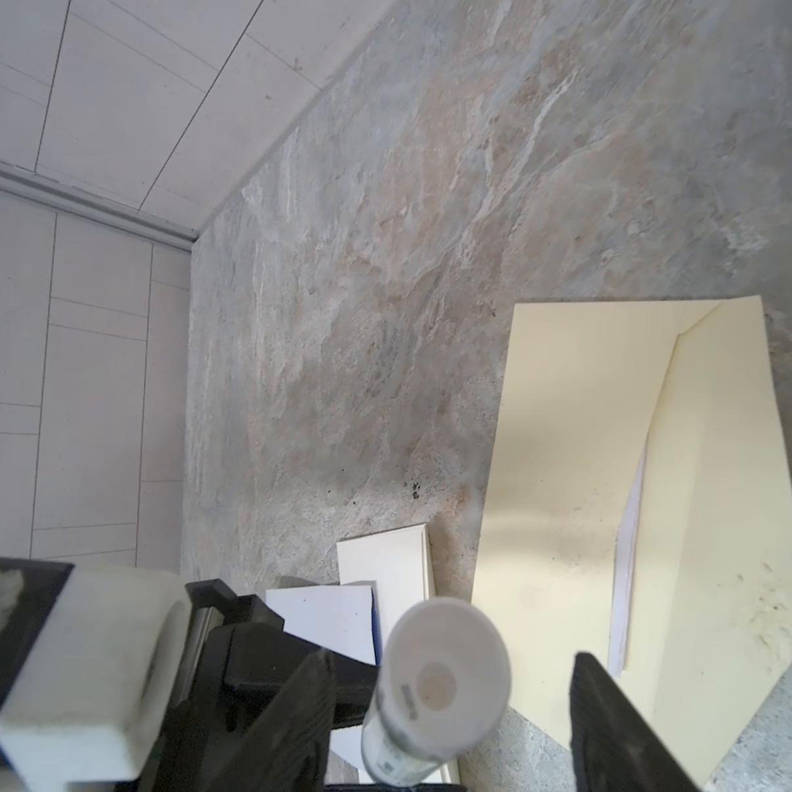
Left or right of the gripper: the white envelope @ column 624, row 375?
right
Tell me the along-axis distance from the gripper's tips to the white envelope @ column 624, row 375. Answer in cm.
14.7 centimeters
